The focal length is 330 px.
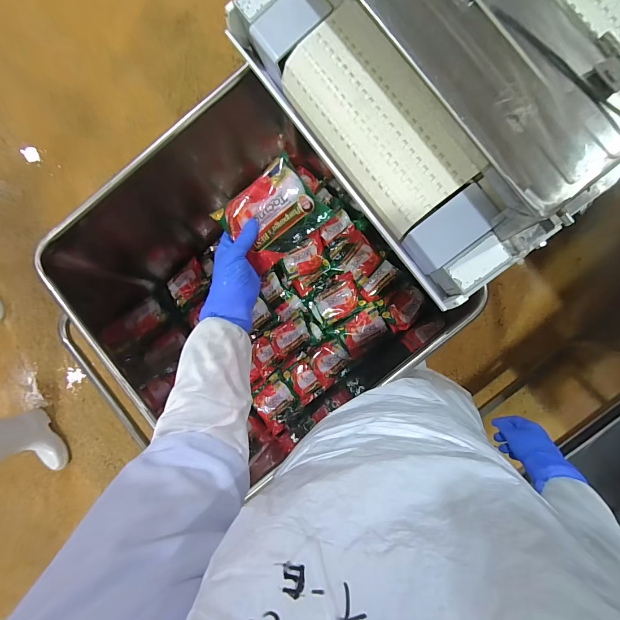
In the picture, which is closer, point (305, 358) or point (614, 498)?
point (614, 498)

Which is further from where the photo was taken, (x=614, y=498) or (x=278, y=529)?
(x=614, y=498)

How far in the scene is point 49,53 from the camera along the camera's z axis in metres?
1.553

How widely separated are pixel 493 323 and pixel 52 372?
6.080 feet

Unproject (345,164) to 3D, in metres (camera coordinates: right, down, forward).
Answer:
(0.055, -0.217, 0.499)

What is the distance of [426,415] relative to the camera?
1.391ft

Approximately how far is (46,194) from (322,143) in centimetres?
158.0

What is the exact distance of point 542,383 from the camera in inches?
46.43

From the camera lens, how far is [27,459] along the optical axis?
57.42 inches

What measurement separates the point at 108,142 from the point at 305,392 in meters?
1.388

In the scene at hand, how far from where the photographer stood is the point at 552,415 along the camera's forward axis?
3.779 ft

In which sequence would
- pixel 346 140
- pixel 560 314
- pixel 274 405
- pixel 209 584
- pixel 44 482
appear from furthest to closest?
1. pixel 44 482
2. pixel 560 314
3. pixel 274 405
4. pixel 346 140
5. pixel 209 584

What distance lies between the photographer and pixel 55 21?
154.9 centimetres

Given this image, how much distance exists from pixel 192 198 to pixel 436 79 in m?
0.935

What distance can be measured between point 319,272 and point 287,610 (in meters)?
0.927

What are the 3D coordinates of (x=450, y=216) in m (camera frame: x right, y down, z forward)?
(0.194, -0.127, 0.449)

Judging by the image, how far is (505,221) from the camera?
0.423 m

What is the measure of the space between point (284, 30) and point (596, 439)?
3.167ft

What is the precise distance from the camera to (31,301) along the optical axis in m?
1.492

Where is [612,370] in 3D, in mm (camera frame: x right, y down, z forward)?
(1030, 206, 1073)

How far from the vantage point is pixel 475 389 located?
1210mm

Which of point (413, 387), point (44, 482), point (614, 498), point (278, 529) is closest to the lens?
point (278, 529)

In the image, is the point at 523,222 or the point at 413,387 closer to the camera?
the point at 523,222
